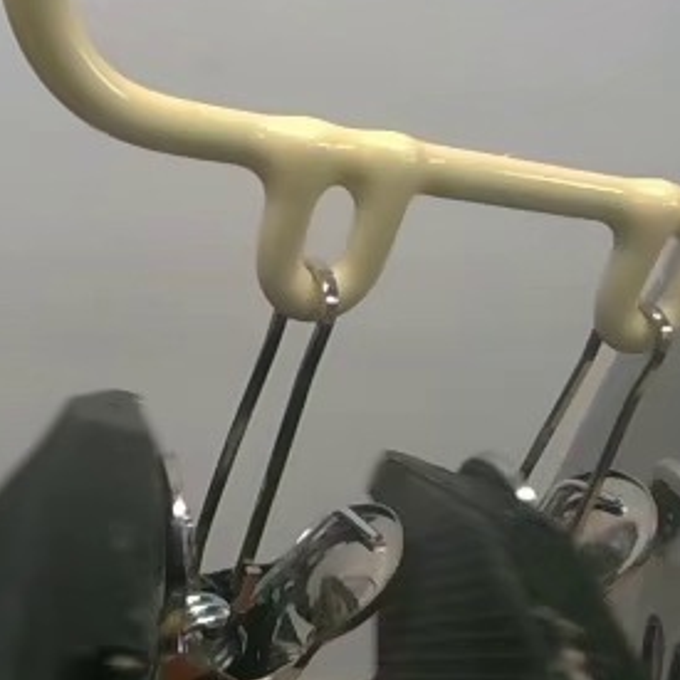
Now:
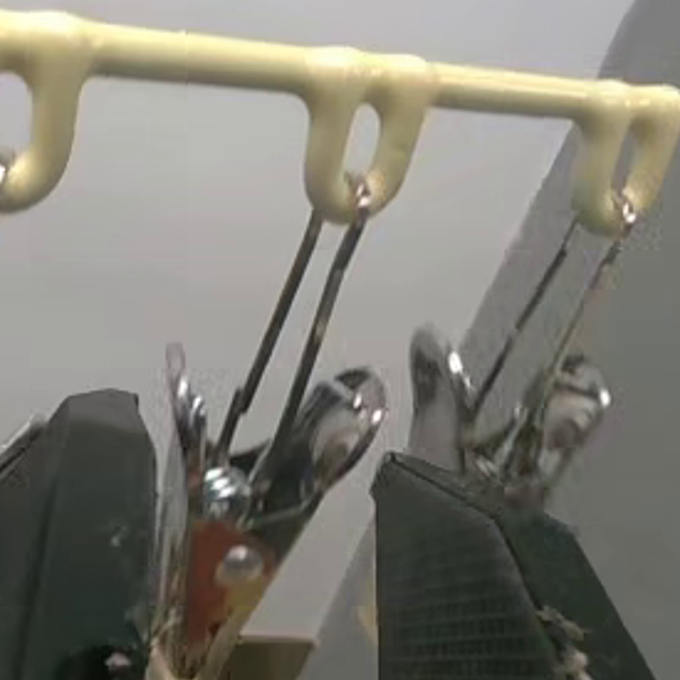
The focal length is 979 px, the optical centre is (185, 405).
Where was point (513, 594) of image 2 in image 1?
on the gripper
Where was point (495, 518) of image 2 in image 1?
on the gripper
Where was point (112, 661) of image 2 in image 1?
on the gripper
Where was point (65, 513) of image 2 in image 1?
on the gripper
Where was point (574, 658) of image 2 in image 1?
on the gripper
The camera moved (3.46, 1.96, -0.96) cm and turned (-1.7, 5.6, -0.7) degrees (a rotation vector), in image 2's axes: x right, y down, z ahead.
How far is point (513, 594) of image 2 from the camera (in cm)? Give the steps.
Same point in image 1: it moves with the camera, so can't triangulate
Estimated depth ≈ 7.3 cm
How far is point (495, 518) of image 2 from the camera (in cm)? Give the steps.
Same point in image 1: it moves with the camera, so can't triangulate
Estimated depth ≈ 8.0 cm
